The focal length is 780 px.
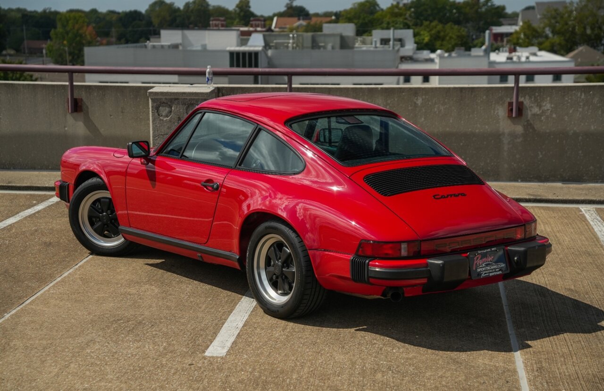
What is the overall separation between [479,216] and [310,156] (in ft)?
3.81

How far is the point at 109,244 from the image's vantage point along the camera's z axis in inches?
266

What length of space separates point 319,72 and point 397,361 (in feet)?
17.8

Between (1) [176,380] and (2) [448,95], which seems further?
(2) [448,95]

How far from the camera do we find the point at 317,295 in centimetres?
505

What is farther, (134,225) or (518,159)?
(518,159)

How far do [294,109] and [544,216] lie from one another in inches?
147

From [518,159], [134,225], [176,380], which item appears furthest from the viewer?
[518,159]

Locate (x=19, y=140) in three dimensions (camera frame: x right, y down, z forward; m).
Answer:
(-3.79, -0.73, 10.46)

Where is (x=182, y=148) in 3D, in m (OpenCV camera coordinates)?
(-0.91, -0.36, 6.00)

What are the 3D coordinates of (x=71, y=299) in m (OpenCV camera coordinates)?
(-1.67, 0.75, 5.68)

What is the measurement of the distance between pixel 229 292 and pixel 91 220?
166 centimetres

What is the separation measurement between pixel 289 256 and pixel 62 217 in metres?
3.87

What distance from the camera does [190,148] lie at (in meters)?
5.95

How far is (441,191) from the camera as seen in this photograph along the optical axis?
16.6 feet

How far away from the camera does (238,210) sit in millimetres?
5383

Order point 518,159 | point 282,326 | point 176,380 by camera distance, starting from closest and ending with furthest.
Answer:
point 176,380 < point 282,326 < point 518,159

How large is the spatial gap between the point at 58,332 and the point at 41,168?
5.91 m

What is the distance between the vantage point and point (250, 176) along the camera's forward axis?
5.39 m

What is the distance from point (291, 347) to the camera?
4773 millimetres

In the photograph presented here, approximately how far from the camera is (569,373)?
14.5ft

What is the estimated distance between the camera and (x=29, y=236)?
24.3ft

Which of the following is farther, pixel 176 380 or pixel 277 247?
pixel 277 247
